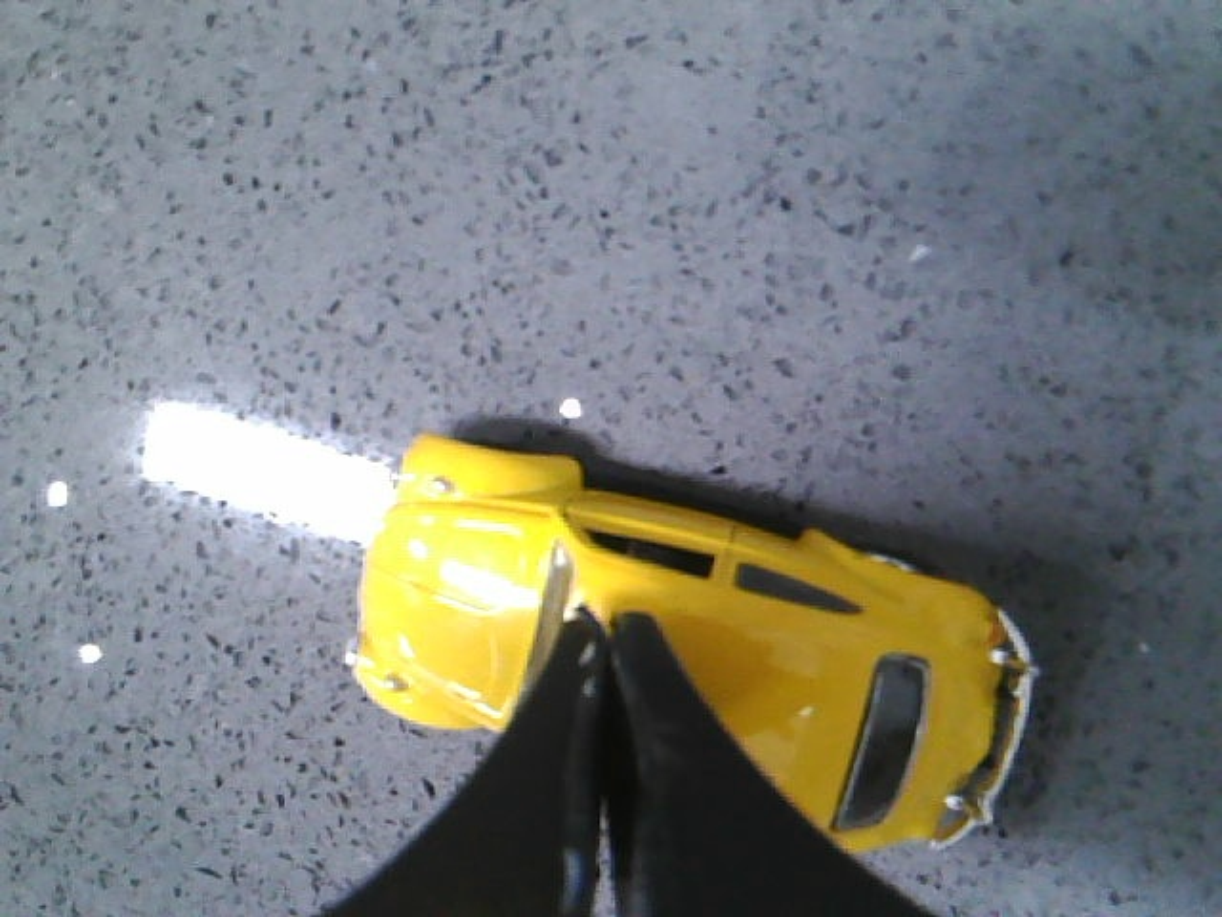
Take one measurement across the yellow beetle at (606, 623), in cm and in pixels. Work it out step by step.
True size ≈ 10.7 cm
Edge pixels: (369, 554), (1016, 743)
Size in the image = √((1016 − 369)² + (743 − 554)²) = 674 px
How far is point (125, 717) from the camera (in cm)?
18.6
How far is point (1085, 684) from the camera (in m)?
0.160
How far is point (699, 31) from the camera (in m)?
0.158
